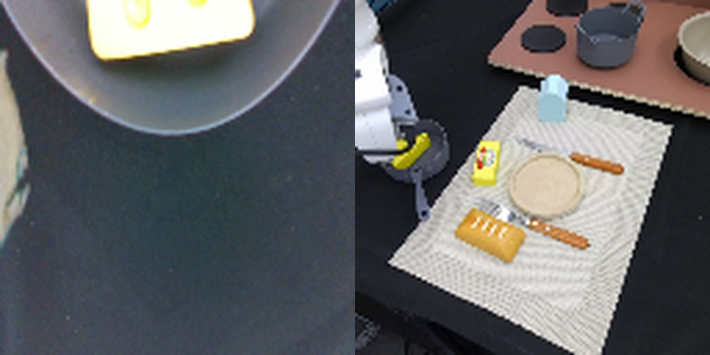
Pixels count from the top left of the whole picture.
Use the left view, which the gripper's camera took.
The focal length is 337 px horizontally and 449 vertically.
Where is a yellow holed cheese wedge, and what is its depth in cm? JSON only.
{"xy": [170, 26], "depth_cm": 10.8}
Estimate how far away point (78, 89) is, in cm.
11.0
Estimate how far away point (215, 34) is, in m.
0.11
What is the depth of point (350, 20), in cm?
12.4
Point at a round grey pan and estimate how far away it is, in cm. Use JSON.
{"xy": [195, 98], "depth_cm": 11.5}
